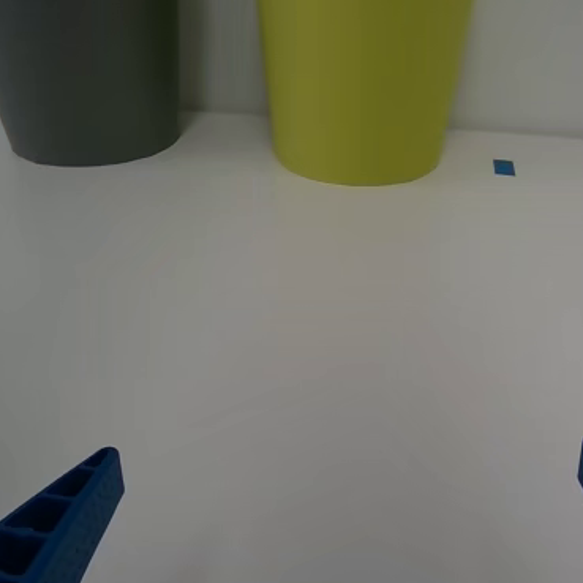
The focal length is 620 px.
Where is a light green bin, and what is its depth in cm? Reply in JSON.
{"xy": [365, 27], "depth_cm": 46.4}
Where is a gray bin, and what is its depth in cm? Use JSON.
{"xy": [81, 8], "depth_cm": 48.1}
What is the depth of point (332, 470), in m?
0.276
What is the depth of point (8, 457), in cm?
27.3
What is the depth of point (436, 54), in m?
0.497
